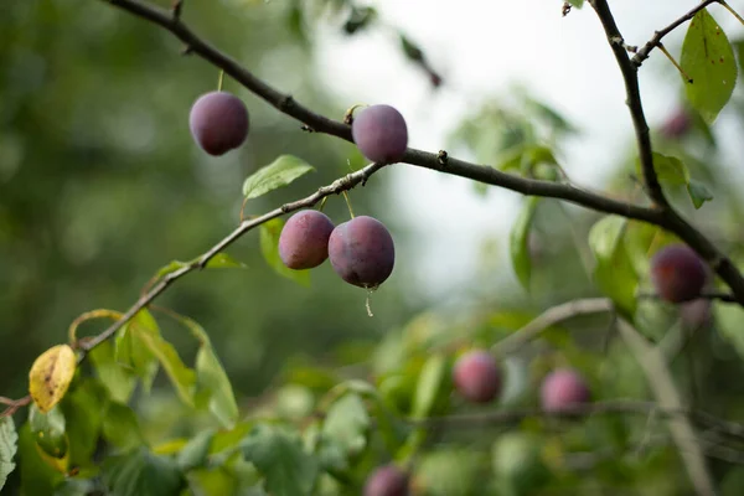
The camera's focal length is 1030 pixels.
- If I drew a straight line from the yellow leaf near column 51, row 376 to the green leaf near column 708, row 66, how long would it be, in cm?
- 37.2 cm
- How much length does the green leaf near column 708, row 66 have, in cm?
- 5.6 cm
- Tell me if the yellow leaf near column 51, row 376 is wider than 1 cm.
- Yes
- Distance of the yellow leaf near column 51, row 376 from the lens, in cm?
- 54.0 cm
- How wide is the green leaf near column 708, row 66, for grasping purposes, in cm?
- 2.7 cm
